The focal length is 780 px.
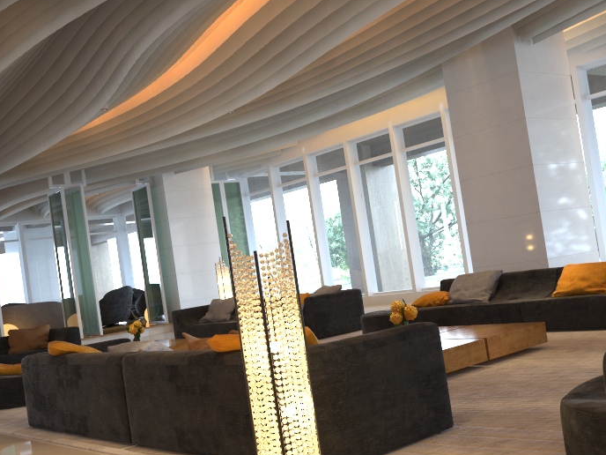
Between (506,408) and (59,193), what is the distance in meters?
13.9

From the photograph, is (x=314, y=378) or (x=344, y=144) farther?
(x=344, y=144)

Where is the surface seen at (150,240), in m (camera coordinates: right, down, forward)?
(-3.48, 0.29, 17.93)

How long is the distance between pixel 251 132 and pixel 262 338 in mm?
12053

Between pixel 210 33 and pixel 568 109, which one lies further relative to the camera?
pixel 568 109

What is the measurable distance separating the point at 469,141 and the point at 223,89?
3616mm

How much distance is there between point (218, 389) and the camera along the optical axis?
4.06m

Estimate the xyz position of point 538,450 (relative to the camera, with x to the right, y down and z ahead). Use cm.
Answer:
(104, 98, 341)

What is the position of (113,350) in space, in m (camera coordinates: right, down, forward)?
(-1.34, 0.87, 5.56)

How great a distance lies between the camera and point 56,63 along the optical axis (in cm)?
1015

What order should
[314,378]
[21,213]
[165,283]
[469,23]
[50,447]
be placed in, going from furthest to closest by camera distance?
[21,213]
[165,283]
[469,23]
[50,447]
[314,378]

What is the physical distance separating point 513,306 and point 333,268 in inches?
385

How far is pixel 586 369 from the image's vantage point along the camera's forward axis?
5199 millimetres

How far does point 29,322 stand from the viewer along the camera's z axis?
723 inches

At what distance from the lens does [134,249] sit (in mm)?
24742

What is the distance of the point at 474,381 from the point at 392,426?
70.7 inches

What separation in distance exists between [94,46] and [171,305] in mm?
9609

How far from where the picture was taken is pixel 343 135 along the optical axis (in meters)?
16.5

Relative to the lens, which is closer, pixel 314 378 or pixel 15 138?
pixel 314 378

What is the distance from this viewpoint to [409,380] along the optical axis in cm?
386

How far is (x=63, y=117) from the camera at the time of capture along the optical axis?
11.7m

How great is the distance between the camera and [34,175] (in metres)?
15.9

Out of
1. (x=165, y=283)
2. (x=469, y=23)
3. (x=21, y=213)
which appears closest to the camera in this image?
(x=469, y=23)
